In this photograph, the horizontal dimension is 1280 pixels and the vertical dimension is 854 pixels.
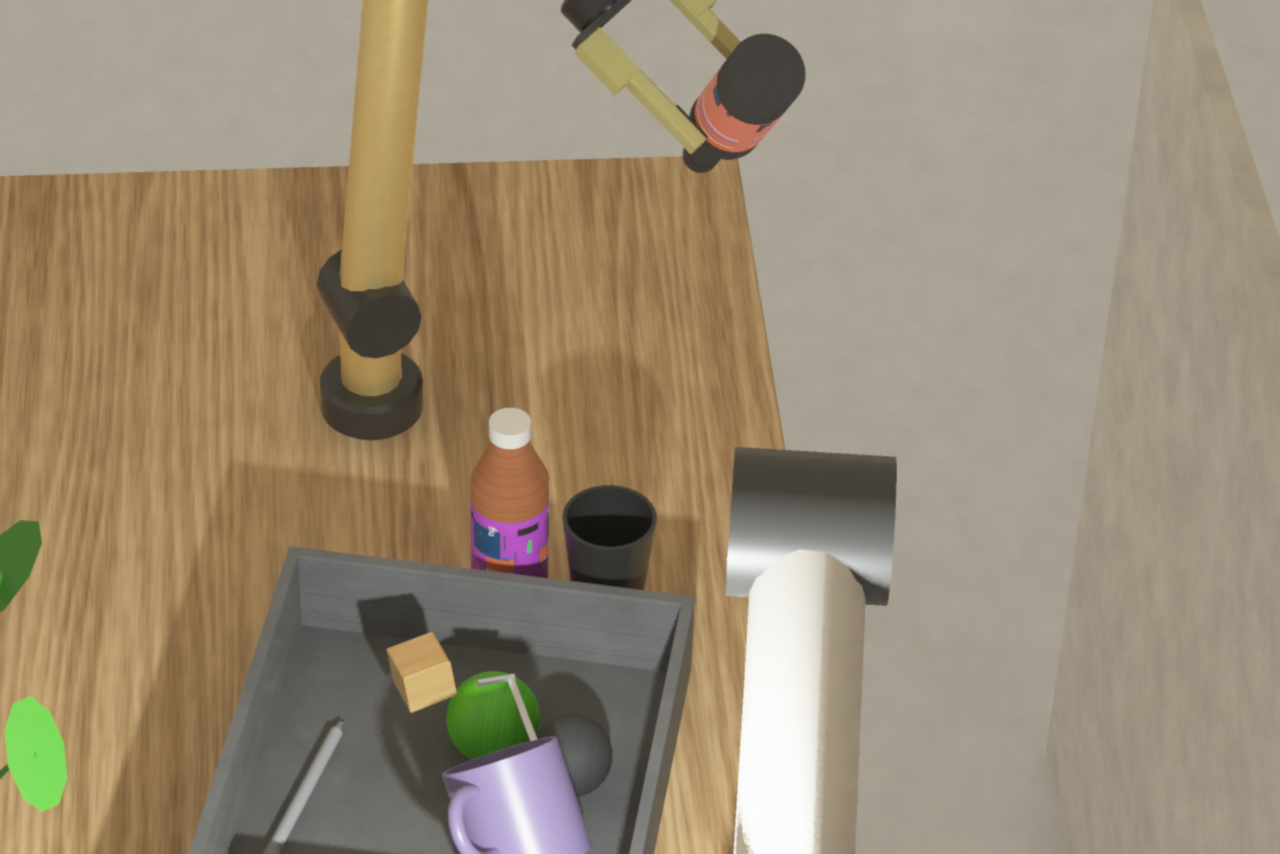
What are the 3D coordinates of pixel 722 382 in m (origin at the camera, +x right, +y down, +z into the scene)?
(0.066, -0.036, 2.968)

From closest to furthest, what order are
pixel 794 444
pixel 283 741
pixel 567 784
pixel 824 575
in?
pixel 824 575, pixel 567 784, pixel 283 741, pixel 794 444

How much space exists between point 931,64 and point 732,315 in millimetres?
1656

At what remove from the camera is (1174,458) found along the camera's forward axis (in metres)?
3.113

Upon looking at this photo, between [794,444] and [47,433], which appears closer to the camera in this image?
[47,433]

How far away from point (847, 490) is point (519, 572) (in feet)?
2.075

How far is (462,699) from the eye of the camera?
8.576 ft

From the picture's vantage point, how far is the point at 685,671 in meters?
2.674

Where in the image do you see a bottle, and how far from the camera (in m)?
(510, 501), 2.668 m

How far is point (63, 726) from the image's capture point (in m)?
2.668

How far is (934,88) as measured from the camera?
4584mm

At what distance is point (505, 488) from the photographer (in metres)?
2.665

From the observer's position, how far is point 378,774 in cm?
263.7

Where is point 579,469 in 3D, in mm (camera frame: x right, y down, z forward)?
(-47, 33, 2887)

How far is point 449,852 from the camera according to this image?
258.3 cm

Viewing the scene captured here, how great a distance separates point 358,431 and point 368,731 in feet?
1.034

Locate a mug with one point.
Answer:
[516,803]

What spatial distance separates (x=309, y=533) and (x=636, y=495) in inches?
10.78

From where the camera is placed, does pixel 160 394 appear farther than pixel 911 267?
No
